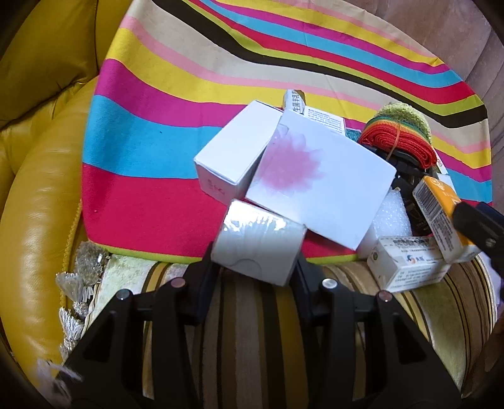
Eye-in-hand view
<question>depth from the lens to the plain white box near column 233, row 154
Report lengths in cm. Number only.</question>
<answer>13</answer>
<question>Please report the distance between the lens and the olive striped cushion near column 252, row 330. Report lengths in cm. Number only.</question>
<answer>8</answer>
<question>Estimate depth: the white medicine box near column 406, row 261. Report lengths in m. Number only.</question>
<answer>0.09</answer>
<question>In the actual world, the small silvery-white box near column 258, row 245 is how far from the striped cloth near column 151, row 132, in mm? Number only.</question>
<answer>165</answer>
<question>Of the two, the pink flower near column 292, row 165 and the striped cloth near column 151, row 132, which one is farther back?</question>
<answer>striped cloth</answer>
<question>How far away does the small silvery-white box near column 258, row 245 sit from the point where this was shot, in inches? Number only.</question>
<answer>4</answer>
